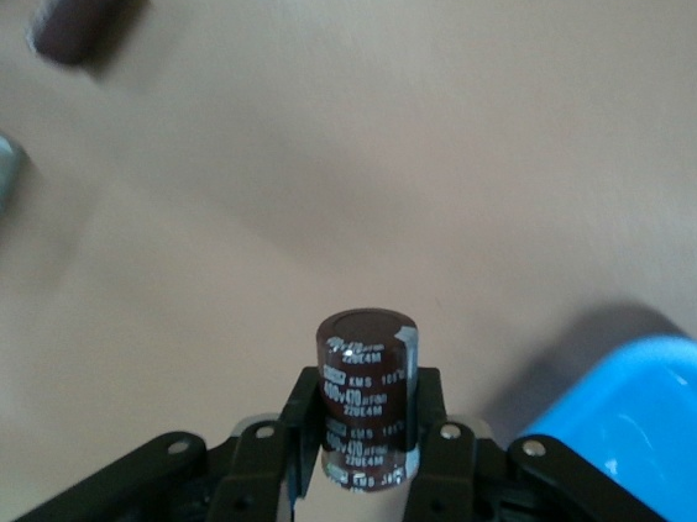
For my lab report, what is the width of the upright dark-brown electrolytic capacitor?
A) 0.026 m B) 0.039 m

A

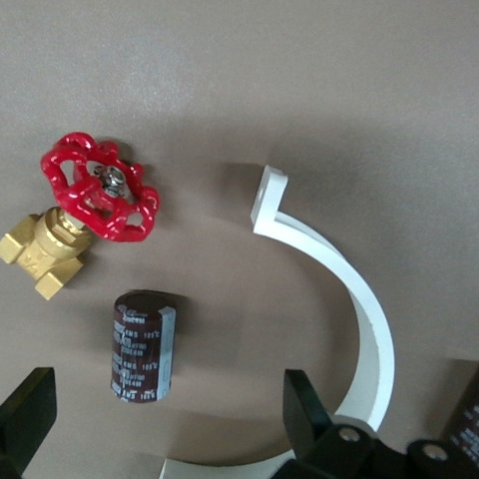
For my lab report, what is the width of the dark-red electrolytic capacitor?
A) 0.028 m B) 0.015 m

A

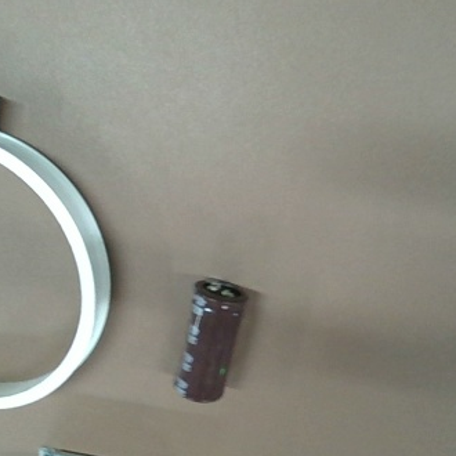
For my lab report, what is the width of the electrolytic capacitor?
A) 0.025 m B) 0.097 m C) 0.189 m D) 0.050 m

A

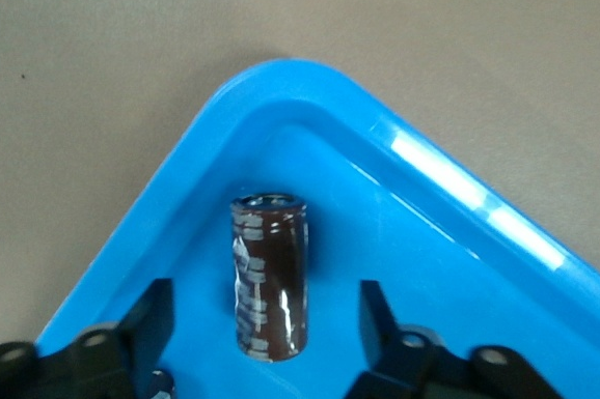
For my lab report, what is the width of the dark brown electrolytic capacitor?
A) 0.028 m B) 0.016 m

A

